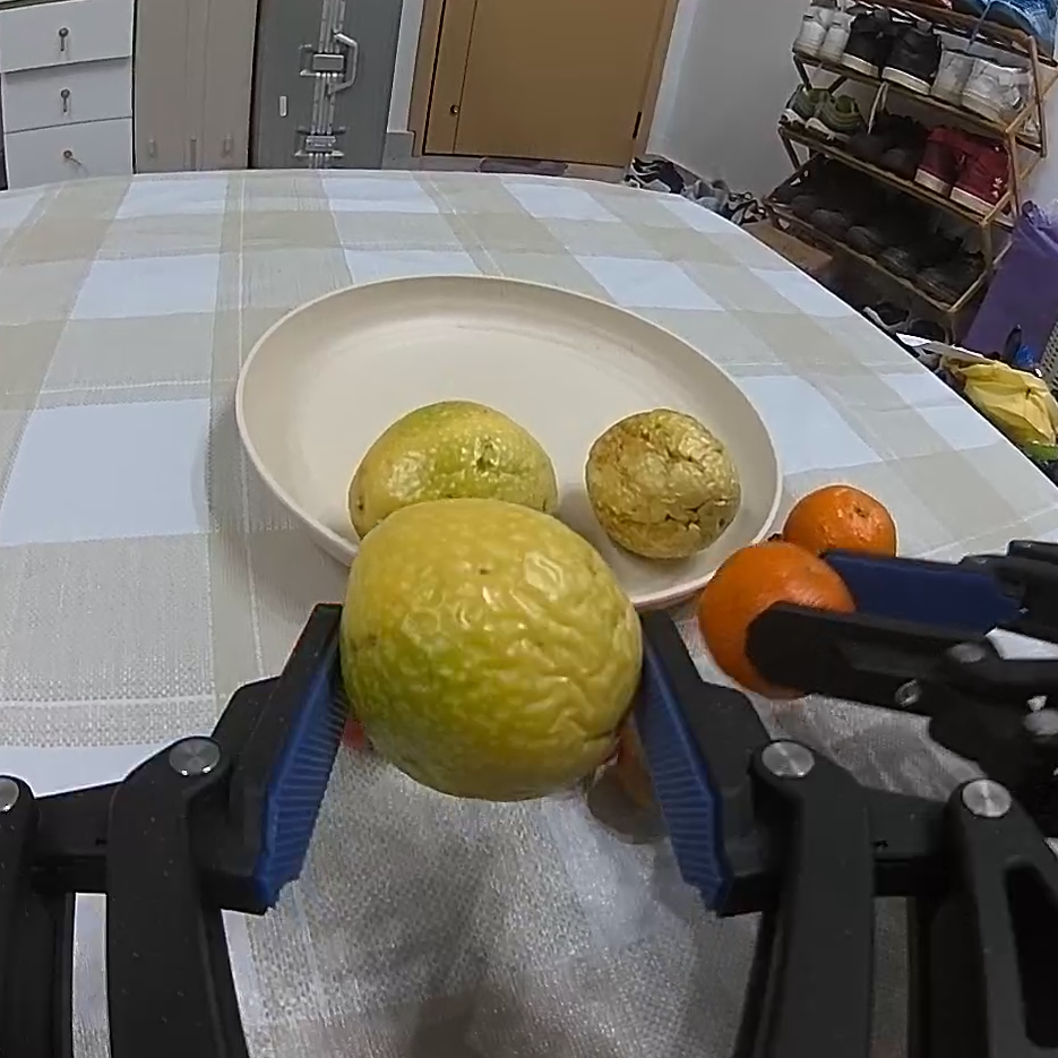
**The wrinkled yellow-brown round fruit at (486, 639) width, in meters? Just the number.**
0.047

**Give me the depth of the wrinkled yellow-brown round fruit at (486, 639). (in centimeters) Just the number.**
9.6

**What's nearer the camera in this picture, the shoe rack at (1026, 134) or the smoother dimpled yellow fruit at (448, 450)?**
smoother dimpled yellow fruit

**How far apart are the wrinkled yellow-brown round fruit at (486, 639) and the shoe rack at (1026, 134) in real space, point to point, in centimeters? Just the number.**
196.8

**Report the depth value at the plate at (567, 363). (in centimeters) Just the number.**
36.6

